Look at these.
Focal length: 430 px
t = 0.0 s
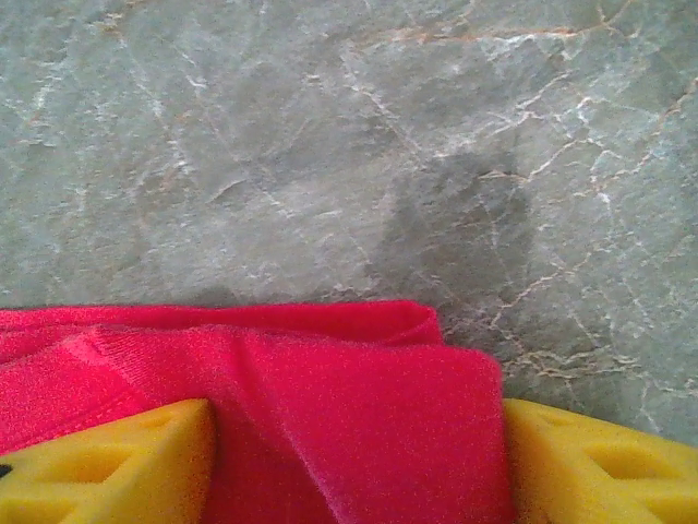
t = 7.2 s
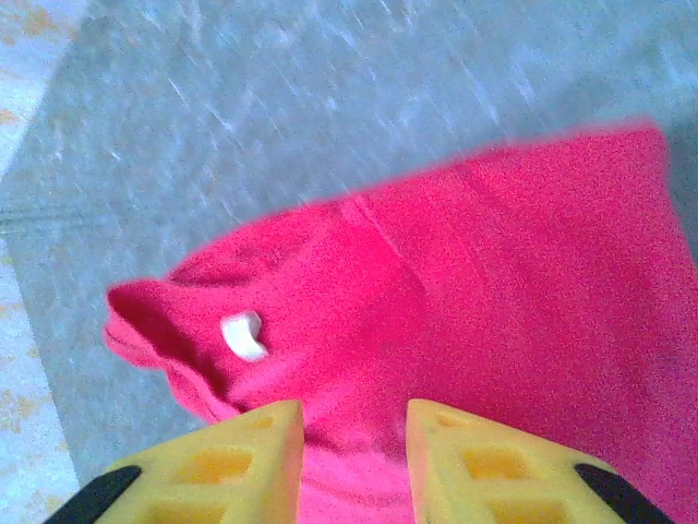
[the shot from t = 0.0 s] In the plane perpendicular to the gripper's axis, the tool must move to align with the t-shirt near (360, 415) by 0 cm right and 1 cm up.
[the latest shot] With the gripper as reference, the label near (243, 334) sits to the left.
